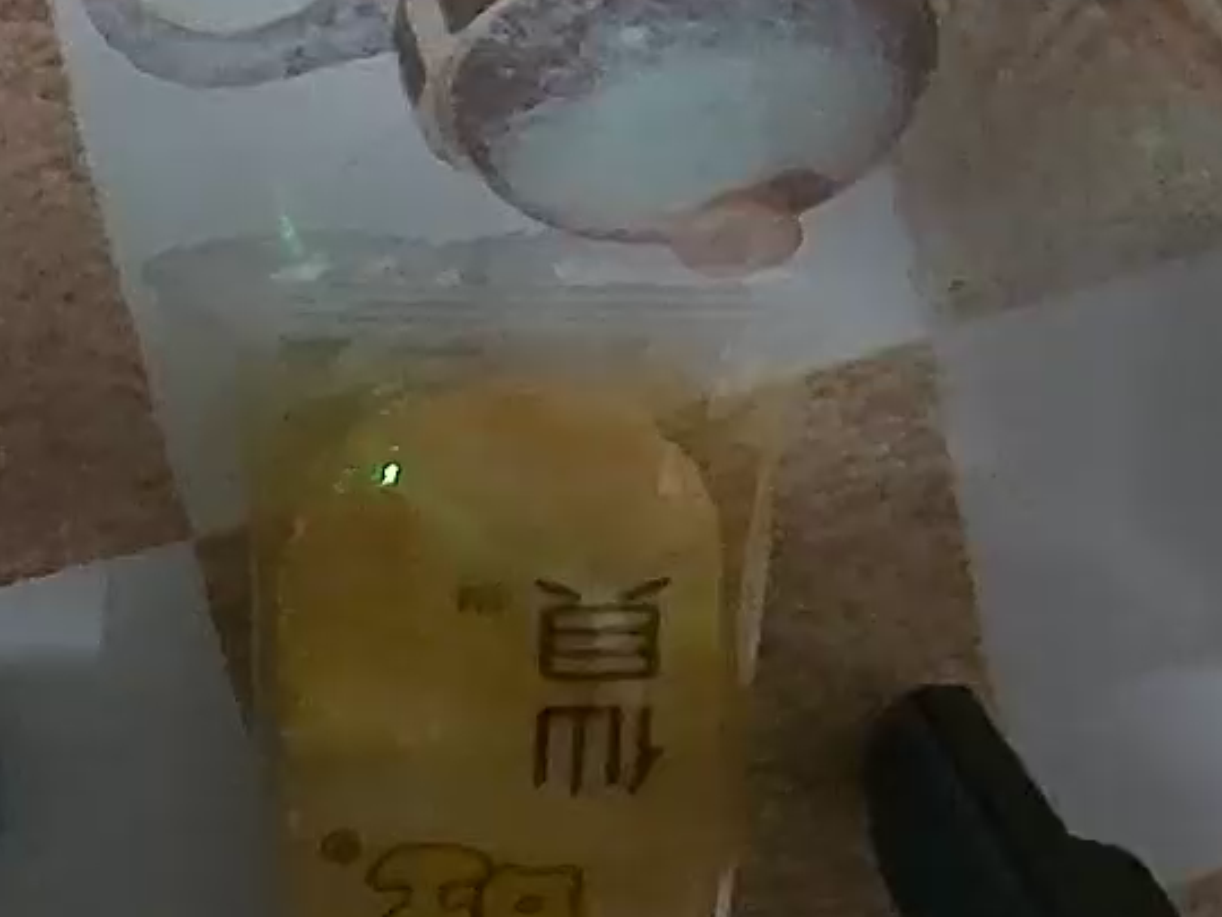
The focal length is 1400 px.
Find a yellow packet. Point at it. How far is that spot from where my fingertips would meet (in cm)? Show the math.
Where the fingertips would meet: at (424, 709), depth: about 13.1 cm
Yellow packet: at (505, 564), depth: about 10.9 cm
Forward = object depth - fingertip depth = 10.9 - 13.1 = -2.2 cm
Right of the fingertips: about 0.6 cm
Down from the fingertips: about -1.8 cm
Straight-line distance = sqrt(forward^2 + right^2 + down^2) = sqrt((-2.2)^2 + 0.6^2 + (-1.8)^2) = 2.9 cm
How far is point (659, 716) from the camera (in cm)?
11.1
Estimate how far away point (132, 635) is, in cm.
12.0
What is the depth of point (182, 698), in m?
0.12
